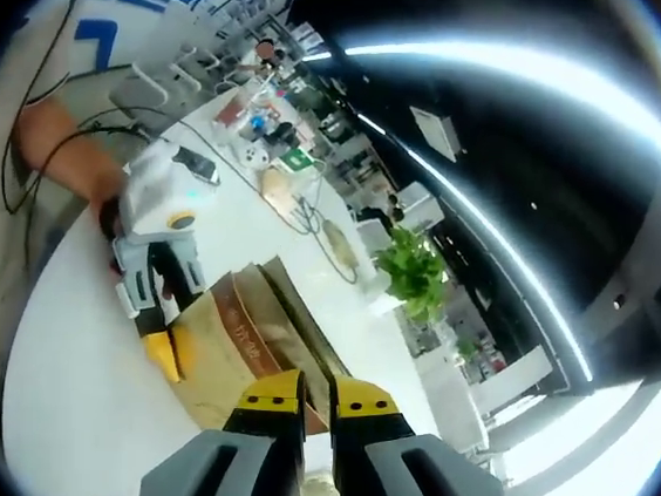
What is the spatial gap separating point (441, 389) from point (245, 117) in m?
1.294

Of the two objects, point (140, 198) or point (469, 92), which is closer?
point (140, 198)

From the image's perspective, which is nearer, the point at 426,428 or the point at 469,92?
the point at 426,428

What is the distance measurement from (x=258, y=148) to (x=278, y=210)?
0.204 metres

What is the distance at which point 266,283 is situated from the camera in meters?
0.140

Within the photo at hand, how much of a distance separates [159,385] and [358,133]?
22.450 feet

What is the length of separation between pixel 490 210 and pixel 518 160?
151.3 cm

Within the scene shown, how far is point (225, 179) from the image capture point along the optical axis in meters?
0.516

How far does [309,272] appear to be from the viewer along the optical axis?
2.090ft

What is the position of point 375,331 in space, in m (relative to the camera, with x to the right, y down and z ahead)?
(0.155, 0.284, 0.811)

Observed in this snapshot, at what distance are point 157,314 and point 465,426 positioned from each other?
1182 mm

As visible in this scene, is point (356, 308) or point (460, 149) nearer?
point (356, 308)

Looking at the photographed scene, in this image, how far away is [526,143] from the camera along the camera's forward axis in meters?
1.982

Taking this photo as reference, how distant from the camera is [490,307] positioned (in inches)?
200.24

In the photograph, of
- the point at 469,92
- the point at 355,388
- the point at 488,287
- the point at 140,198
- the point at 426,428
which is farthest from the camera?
the point at 488,287

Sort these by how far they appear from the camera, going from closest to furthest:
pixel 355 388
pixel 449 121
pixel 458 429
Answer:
pixel 355 388 → pixel 458 429 → pixel 449 121

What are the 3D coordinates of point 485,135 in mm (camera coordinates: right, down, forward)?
(2114, -1543, 2661)

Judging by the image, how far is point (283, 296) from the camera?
0.148 metres

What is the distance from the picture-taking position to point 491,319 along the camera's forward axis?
16.355 feet

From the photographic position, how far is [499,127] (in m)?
2.275

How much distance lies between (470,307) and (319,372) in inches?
256.19

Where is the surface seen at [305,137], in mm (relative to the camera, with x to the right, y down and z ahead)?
(-145, -647, 1358)

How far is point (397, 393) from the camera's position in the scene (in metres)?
0.657
